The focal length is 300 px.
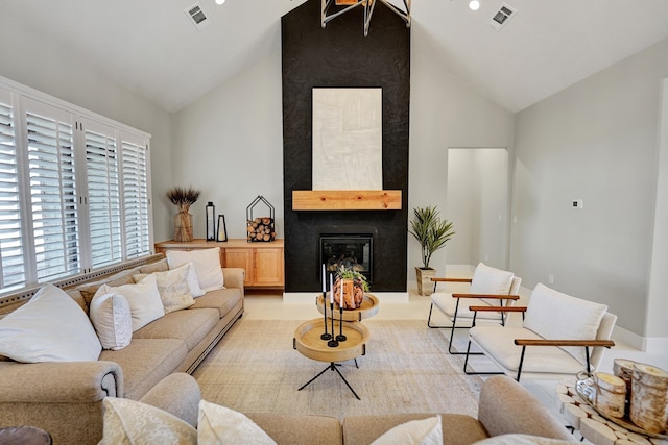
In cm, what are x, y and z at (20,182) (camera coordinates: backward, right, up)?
(-242, -250, 32)

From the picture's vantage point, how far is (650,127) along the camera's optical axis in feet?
9.96

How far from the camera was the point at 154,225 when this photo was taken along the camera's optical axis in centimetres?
480

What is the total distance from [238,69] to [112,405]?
212 inches

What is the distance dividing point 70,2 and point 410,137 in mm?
4595

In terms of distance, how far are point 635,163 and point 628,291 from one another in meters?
1.35

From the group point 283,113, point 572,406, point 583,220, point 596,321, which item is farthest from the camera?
point 283,113

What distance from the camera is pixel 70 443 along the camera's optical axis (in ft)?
4.92

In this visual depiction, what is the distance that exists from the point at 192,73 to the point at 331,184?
2.64 metres

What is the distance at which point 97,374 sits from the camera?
151cm

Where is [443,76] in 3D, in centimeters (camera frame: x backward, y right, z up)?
(-534, 192, 257)

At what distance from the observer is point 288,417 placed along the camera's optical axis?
1475mm

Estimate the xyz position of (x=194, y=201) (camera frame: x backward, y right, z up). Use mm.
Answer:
(-5168, -2372, 355)

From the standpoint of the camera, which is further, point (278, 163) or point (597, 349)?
point (278, 163)

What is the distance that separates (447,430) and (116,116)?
4.64 m

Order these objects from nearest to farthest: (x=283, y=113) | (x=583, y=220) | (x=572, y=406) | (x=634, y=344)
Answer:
(x=572, y=406)
(x=634, y=344)
(x=583, y=220)
(x=283, y=113)

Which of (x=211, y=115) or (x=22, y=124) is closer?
(x=22, y=124)

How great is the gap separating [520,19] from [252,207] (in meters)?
4.58

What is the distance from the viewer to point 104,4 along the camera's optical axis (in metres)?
2.81

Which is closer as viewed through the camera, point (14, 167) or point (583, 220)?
point (14, 167)

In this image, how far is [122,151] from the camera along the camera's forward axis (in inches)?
146

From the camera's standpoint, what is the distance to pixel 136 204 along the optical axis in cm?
399

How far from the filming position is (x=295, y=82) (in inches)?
182
